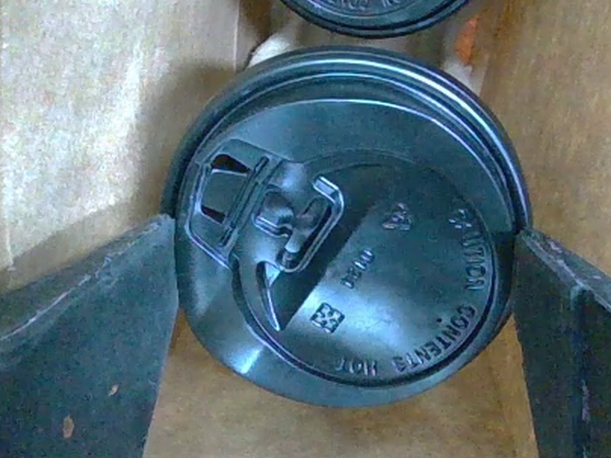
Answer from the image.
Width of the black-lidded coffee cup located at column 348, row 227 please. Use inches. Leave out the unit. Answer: 2.9
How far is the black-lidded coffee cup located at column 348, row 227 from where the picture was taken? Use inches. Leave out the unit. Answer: 5.6
